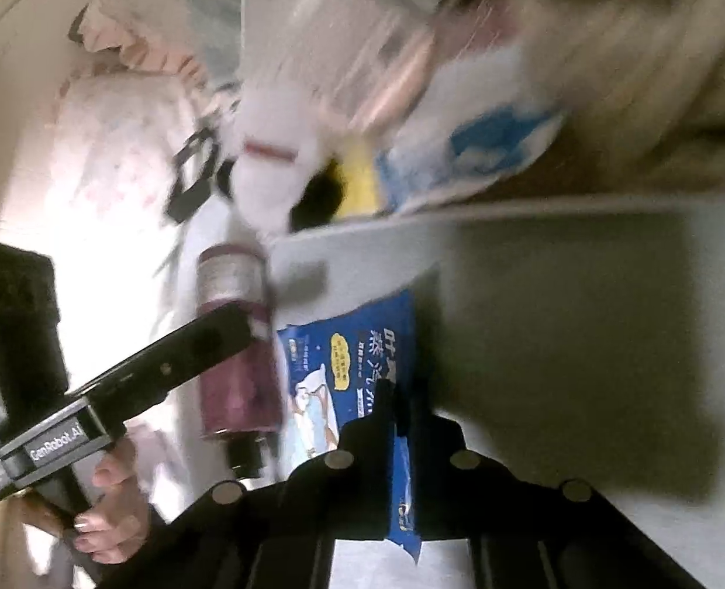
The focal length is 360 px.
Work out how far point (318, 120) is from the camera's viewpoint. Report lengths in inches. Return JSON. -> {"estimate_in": 5.0}
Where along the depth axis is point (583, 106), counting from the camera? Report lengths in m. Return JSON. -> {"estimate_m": 0.058}
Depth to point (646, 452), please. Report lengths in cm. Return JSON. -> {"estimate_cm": 6.7}
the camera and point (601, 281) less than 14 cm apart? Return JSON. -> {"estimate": true}
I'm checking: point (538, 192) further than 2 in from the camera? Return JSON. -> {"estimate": true}
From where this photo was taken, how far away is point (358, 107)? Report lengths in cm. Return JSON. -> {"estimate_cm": 11.5}
